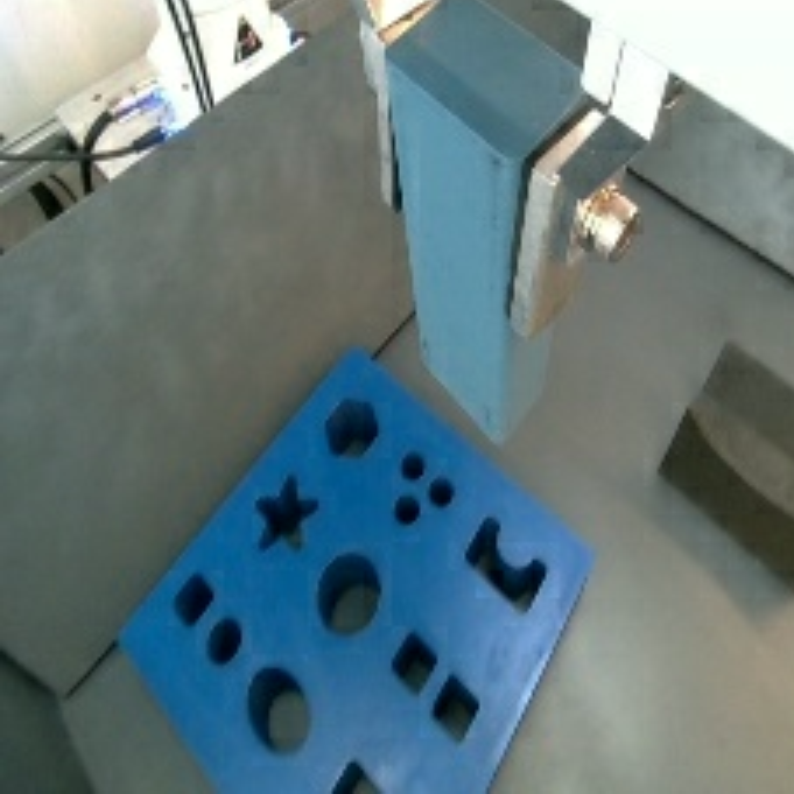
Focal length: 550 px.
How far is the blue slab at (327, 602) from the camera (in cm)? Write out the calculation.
True size ≈ 22.4 cm
Endpoints: (219, 510), (502, 750)
Apparent size = √((502 − 219)² + (750 − 510)²) = 371 px
Distance from the camera = focal length × true size ÷ apparent size = 550 × 22.4 ÷ 371 = 33.2 cm
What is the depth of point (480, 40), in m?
0.127
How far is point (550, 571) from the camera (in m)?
0.364
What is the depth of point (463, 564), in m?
0.368
